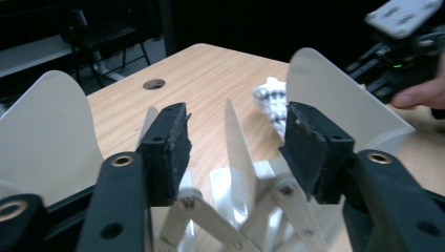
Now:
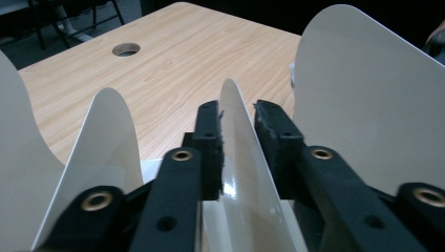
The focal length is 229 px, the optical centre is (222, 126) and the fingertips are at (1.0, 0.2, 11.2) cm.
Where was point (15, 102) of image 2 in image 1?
[84, 121]
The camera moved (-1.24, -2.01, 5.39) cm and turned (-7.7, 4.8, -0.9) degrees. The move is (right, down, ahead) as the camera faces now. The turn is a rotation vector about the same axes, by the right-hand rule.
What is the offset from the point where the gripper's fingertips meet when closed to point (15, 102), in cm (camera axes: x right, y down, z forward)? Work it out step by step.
In image 1: (84, 121)
Lens distortion: small
Without the rotation = (84, 121) rotated by (7.7, -4.8, 0.9) degrees = (55, 86)
Disparity in x = 55 - 15 = 40 px
Pixels from centre = 55 - 222 = -167 px
Depth = (focal length · move right - pixels from centre · move ahead) / disparity = (229 · (-1.24) - (-167) · 5.39) / 40 = (-283.96 - (-900.13)) / 40 = 616.17 / 40 = 15.4 cm
Right of the camera ≈ -14.1 cm
Down from the camera ≈ -1.6 cm
Offset = (right, down, depth) - fingertips = (-14.1, -1.6, 15.4) - (1.0, 0.2, 11.2) = (-15.1, -1.8, 4.2) cm
Between the fingers? no
